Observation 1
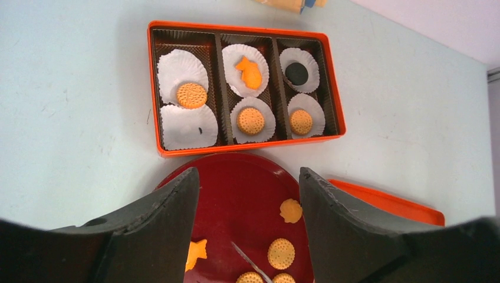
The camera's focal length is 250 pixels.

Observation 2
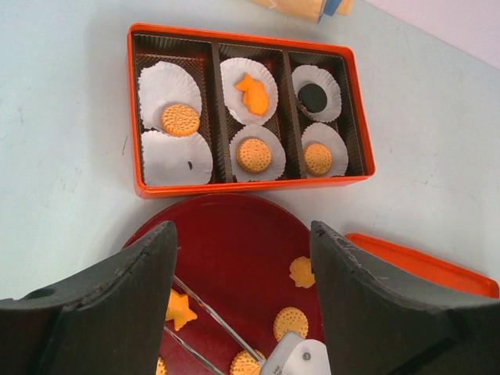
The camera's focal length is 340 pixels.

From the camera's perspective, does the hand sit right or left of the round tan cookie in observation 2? Right
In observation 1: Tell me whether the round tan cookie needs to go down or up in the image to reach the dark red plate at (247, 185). Down
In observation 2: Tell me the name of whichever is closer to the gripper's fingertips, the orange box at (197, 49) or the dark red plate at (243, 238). The dark red plate
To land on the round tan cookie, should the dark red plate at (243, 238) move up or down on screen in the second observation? Up
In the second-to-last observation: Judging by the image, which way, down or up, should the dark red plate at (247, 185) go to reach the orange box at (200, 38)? Up
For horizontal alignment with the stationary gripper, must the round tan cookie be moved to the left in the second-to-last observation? No
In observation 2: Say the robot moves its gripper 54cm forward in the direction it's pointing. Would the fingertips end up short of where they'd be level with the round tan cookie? No
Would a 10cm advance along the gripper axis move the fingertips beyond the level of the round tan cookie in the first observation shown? No
